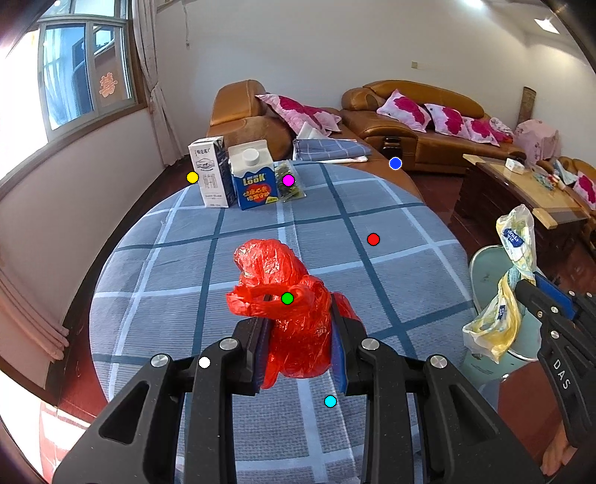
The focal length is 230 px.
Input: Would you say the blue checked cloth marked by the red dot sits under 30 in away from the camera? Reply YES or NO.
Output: YES
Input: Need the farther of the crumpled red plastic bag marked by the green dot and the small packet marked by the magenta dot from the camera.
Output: the small packet
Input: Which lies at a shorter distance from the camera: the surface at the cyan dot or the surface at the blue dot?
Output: the surface at the cyan dot
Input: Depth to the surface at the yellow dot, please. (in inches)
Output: 77.7 in
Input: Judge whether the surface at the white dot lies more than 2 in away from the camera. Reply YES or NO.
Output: YES
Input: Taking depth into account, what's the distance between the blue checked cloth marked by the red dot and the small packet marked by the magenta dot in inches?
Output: 8.1 in
